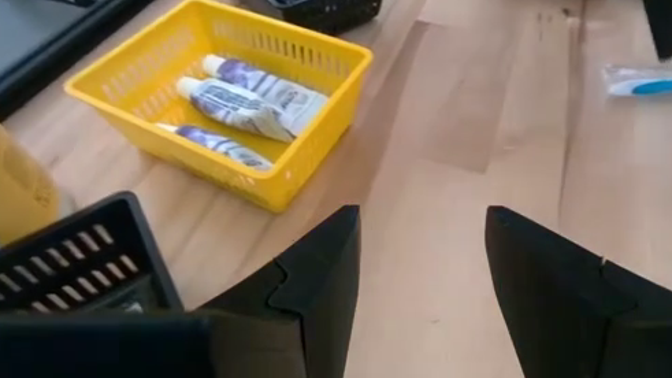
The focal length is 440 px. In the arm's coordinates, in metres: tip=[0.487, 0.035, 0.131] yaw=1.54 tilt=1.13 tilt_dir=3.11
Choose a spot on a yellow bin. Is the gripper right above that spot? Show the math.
Yellow bin: pixel (125, 85)
Going straight down, the gripper lands: below the image
Offset right in the image ≈ -0.178 m
Offset up in the image ≈ 0.167 m
Image right, in the arm's axes = (cos(yaw), sin(yaw)) = (cos(1.54), sin(1.54)) = (0.031, 1.000)
Image up, in the arm's axes = (-sin(yaw), cos(yaw)) = (-1.000, 0.031)
Move = offset right × image right + offset up × image up = -0.178 × (0.031, 1.000) + 0.167 × (-1.000, 0.031) = (-0.173, -0.173) m
Goal = tip + move = (0.487, 0.035) + (-0.173, -0.173) = (0.314, -0.138) m
Distance to move = √((-0.173)² + (-0.173)²) = 0.245 m
Lined up (within 0.02 m)? 0.245 ≥ 0.02, so no
